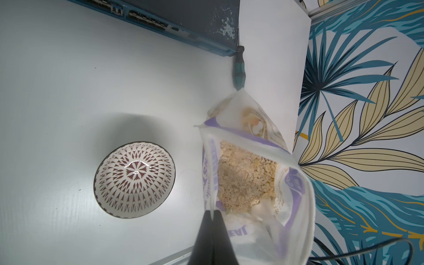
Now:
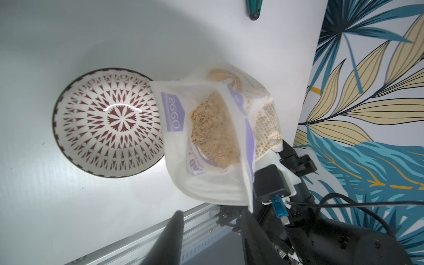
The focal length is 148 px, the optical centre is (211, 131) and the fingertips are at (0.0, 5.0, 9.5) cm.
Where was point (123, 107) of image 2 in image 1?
[138, 162]
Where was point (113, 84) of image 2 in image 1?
[134, 148]
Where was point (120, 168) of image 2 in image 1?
[131, 210]
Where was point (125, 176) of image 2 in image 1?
[134, 217]
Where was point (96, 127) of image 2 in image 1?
[117, 177]
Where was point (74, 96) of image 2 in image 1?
[109, 160]
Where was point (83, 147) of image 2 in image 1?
[108, 194]
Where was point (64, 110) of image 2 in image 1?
[101, 170]
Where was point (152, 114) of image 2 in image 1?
[158, 166]
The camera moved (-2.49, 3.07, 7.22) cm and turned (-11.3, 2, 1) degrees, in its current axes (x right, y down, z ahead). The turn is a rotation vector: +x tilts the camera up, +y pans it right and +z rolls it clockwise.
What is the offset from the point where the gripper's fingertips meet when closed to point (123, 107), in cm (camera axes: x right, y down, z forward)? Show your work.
In image 1: (138, 162)
Lens distortion: small, but non-square pixels can throw off triangulation
Depth by eye ≈ 19.6 cm
Right of the camera = (x - centre x) * depth / focal length = (123 - 211) * 19.6 / 148 = -11.7 cm
Down from the camera = (y - centre y) * depth / focal length = (107 - 131) * 19.6 / 148 = -3.2 cm
From the fingertips = (right, down, depth) - fingertips = (-11.7, -3.2, 19.6) - (0.0, 5.0, 9.5) = (-11.7, -8.2, 10.1) cm
Would closing now pinch that exact spot? no
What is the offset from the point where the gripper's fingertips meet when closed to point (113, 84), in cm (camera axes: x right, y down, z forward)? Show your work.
In image 1: (134, 148)
Lens distortion: small, but non-square pixels can throw off triangulation
Depth by eye ≈ 17.0 cm
Right of the camera ≈ -11.3 cm
Down from the camera ≈ -5.2 cm
From the fingertips = (right, down, depth) - fingertips = (-11.3, -5.2, 17.0) - (0.0, 5.0, 9.5) = (-11.3, -10.2, 7.5) cm
Would closing now pinch that exact spot? no
